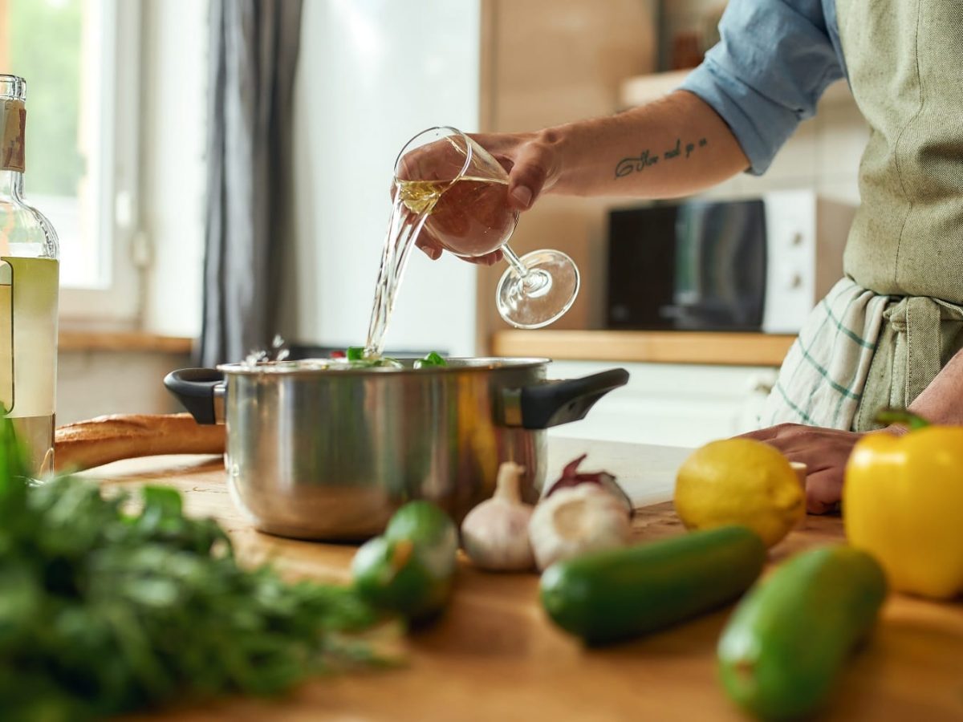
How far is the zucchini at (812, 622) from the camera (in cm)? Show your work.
Edge pixels: (855, 548), (749, 715)
Physical size ≈ 7.3 cm
Size in the image = √((855 − 749)² + (715 − 548)²) = 198 px
Focal length ≈ 990 px
Depth = focal length × physical size ÷ size in the image = 990 × 7.3 ÷ 198 = 36.5 cm
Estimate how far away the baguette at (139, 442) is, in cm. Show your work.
Edge pixels: (54, 448), (224, 428)
Physical size ≈ 17.8 cm
Size in the image = √((224 − 54)² + (448 − 428)²) = 171 px
Depth = focal length × physical size ÷ size in the image = 990 × 17.8 ÷ 171 = 103.1 cm
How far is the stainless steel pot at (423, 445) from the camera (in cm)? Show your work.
Edge pixels: (166, 387), (628, 381)
Physical size ≈ 30.1 cm
Size in the image = √((628 − 166)² + (387 − 381)²) = 462 px
Depth = focal length × physical size ÷ size in the image = 990 × 30.1 ÷ 462 = 64.5 cm
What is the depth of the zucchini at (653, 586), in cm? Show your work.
Edge pixels: (542, 609), (765, 563)
Physical size ≈ 10.3 cm
Size in the image = √((765 − 542)² + (609 − 563)²) = 228 px
Depth = focal length × physical size ÷ size in the image = 990 × 10.3 ÷ 228 = 44.7 cm
